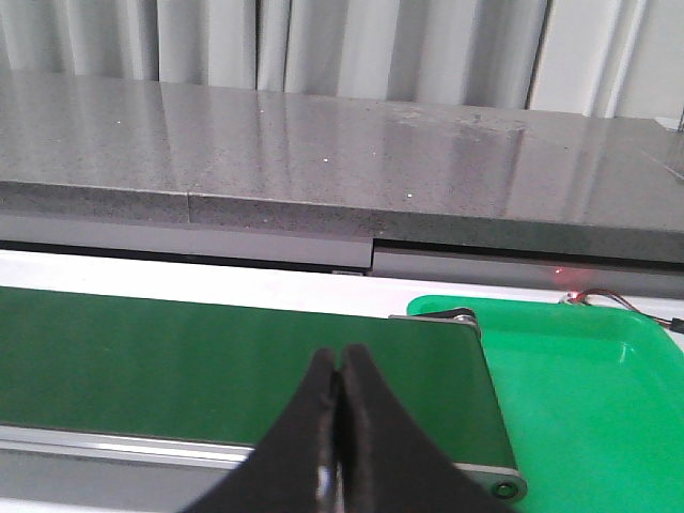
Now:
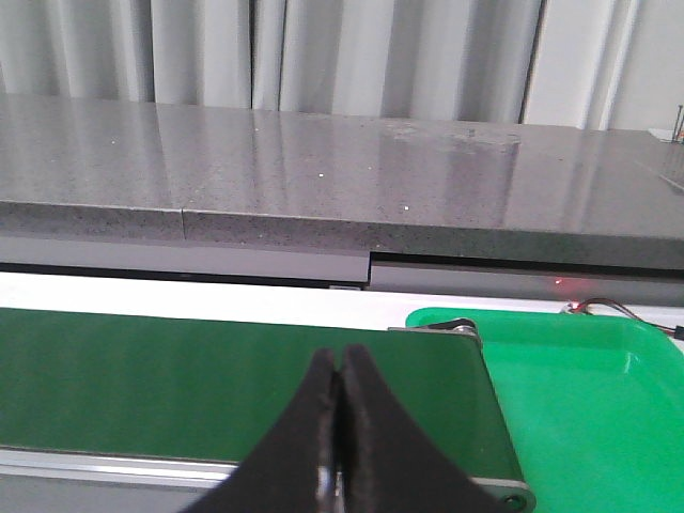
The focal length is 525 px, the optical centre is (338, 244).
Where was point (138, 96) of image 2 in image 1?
[143, 75]
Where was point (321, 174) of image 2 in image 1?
[325, 159]
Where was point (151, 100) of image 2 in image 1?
[155, 79]
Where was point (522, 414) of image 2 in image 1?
[518, 401]
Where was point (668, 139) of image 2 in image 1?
[674, 128]
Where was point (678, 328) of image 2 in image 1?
[674, 320]
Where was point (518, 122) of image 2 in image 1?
[525, 107]
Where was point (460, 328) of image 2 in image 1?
[459, 317]
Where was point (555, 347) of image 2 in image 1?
[552, 336]
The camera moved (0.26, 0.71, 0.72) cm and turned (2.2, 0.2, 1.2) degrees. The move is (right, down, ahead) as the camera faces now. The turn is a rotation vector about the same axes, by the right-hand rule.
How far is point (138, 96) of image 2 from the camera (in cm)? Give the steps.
Match in image 1: (143, 75)
Lens distortion: small
With the camera's turn undone = (143, 75) rotated by (-2.2, -0.2, -1.2) degrees = (140, 101)
Shift in y = 101 − 96 = 5 px, too small to triangulate
Depth by eye ≈ 114.1 cm
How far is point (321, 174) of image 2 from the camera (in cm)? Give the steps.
Match in image 1: (325, 159)
Lens distortion: small
With the camera's turn undone = (325, 159) rotated by (-2.2, -0.2, -1.2) degrees = (322, 180)
Shift in y = 180 − 174 = 6 px, too small to triangulate
Depth by eye ≈ 75.4 cm
